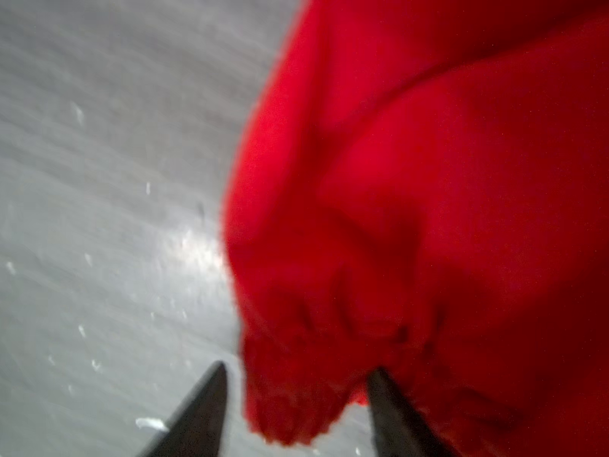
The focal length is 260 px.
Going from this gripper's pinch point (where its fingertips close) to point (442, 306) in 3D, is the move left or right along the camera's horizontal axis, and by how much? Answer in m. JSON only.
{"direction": "right", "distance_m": 0.050}

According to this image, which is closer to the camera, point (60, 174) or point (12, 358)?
point (60, 174)

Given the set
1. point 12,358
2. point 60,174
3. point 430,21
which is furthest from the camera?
point 12,358

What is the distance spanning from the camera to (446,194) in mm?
79

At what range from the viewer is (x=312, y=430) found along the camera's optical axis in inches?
4.24

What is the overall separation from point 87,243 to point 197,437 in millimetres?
77

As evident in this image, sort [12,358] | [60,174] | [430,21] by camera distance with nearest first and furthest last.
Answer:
[430,21] → [60,174] → [12,358]

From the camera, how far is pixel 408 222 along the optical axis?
8.2 centimetres

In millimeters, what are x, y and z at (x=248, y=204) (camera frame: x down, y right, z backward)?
(-7, -19, -85)

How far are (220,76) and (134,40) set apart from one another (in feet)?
0.088

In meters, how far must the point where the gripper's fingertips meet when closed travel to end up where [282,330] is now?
0.017

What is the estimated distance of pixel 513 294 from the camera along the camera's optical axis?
8.5cm

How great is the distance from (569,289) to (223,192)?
11.7 centimetres

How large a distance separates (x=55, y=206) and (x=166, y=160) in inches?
1.87

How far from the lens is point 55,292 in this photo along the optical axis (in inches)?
4.04

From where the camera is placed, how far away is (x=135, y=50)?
2.96 inches

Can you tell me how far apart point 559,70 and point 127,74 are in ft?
0.396

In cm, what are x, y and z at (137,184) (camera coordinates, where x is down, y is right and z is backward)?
(-1.4, -5.7, -8.7)

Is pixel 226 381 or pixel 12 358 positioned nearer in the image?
pixel 226 381

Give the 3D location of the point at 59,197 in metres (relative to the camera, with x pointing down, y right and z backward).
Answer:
(-0.011, -0.088, -0.091)

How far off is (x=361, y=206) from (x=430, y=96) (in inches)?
1.35

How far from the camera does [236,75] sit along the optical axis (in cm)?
7.5

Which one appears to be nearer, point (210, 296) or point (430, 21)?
point (430, 21)

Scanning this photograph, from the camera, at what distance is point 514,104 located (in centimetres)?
7.2

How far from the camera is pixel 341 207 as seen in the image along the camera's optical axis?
0.272 feet

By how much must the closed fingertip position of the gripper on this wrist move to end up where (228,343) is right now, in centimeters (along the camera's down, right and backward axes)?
(-0.8, -2.8, -0.8)

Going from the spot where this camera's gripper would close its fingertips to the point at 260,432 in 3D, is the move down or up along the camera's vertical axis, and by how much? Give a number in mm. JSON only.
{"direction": "down", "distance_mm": 30}
